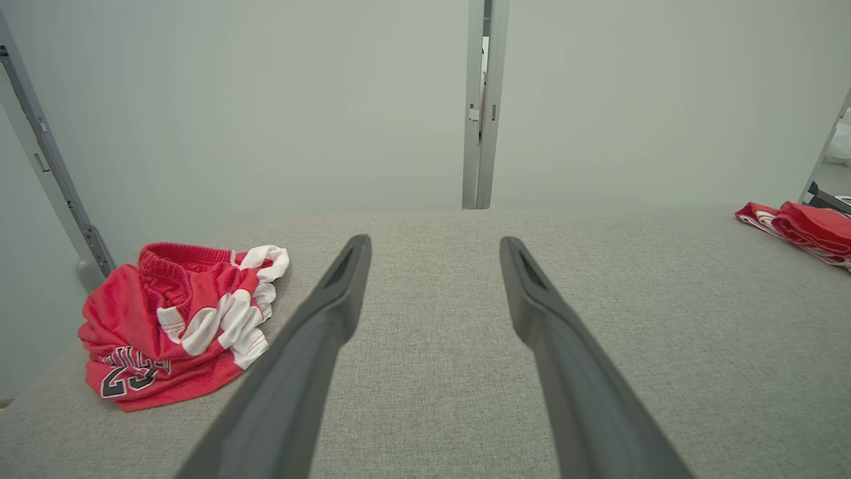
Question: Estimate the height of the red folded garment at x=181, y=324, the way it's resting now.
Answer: 0.062 metres

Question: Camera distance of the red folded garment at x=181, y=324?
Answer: 0.247 metres

